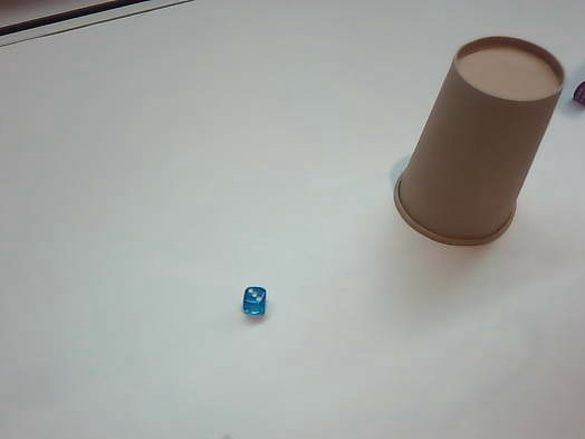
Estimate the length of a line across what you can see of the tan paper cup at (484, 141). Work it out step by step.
Physical size ≈ 5.7 cm
Edge pixels: (429, 116), (530, 163)
Apparent size = √((530 − 429)² + (163 − 116)²) = 111 px
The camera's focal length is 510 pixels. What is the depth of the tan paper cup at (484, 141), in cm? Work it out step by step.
Depth = focal length × physical size / apparent size = 510 × 5.7 / 111 = 26.2 cm
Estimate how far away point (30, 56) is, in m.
0.403
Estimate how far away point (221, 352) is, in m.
0.260
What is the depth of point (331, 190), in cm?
32.4
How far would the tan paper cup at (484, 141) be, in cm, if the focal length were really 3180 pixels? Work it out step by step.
Depth = focal length × physical size / apparent size = 3180 × 5.7 / 111 = 163.3 cm
